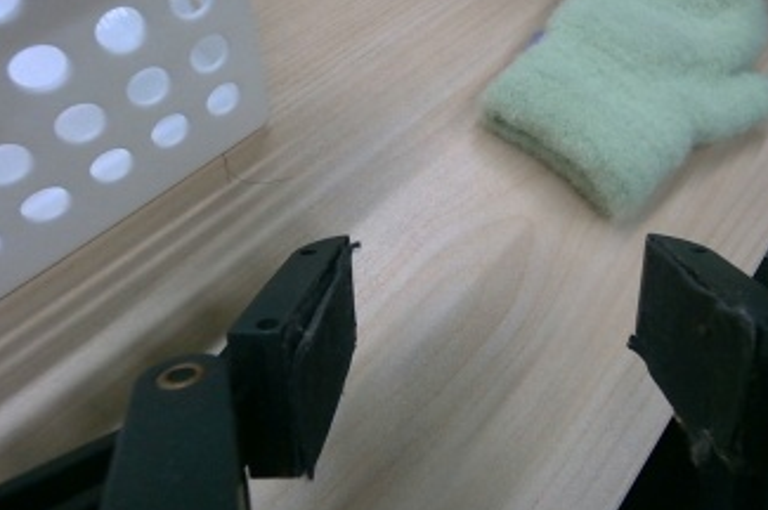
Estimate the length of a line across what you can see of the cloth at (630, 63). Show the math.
Real size ≈ 6.9 cm
Opposite edges: (560, 5), (723, 139)
Size in the image = √((723 − 560)² + (139 − 5)²) = 211 px
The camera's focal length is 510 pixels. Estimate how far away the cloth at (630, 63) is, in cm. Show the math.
Distance = focal length × real size / size in the image = 510 × 6.9 / 211 = 16.7 cm
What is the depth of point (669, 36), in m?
0.168
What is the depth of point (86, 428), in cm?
11.0
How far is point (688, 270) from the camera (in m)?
0.082
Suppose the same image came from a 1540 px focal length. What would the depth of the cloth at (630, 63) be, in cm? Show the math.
Distance = focal length × real size / size in the image = 1540 × 6.9 / 211 = 50.4 cm
